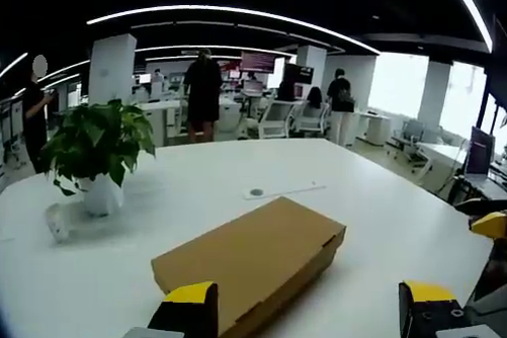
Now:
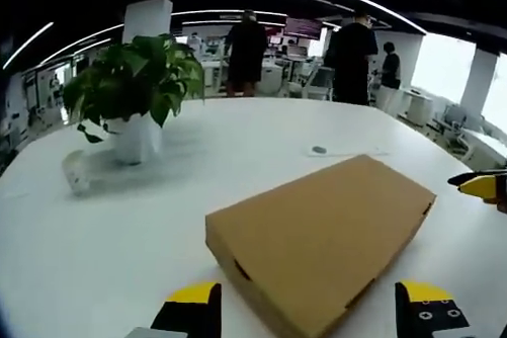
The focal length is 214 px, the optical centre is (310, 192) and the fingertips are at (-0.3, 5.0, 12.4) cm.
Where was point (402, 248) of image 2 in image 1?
[313, 274]
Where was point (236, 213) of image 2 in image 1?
[175, 256]
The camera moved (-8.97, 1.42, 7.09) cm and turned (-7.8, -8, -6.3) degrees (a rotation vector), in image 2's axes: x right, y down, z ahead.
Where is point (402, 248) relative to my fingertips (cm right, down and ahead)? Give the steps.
Match in image 1: (313, 274)
Lens distortion: too large to triangulate
Depth ~ 22.7 cm
Right of the camera ~ 10.7 cm
Down from the camera ~ 6.6 cm
From the fingertips = (right, down, depth) - fingertips = (10.7, 6.6, 22.7) - (-0.3, 5.0, 12.4) = (11.0, 1.6, 10.3) cm
Between the fingers? no
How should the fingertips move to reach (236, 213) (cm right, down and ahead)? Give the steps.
Match in image 1: (175, 256)
Lens distortion: too large to triangulate
Depth ~ 21.1 cm
Right of the camera ~ -7.6 cm
Down from the camera ~ 2.2 cm
From the fingertips = (right, down, depth) - fingertips = (-7.6, 2.2, 21.1) - (-0.3, 5.0, 12.4) = (-7.3, -2.8, 8.7) cm
Between the fingers? no
